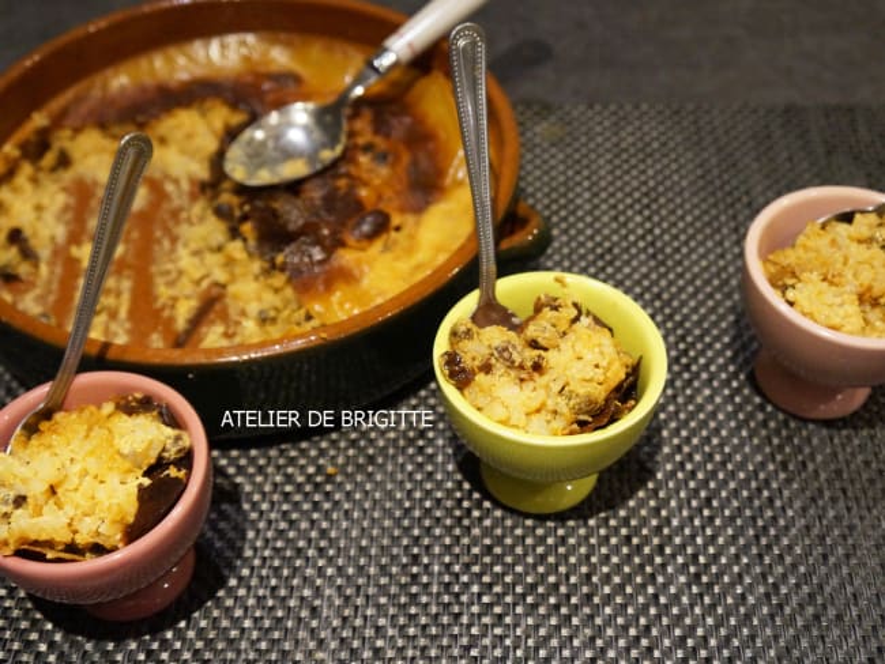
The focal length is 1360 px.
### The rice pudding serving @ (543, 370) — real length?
6.9 cm

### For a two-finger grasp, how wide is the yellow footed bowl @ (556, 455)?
8.4 cm

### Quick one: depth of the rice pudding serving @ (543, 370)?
47.4 cm

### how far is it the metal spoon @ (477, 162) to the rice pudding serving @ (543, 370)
7.8 cm

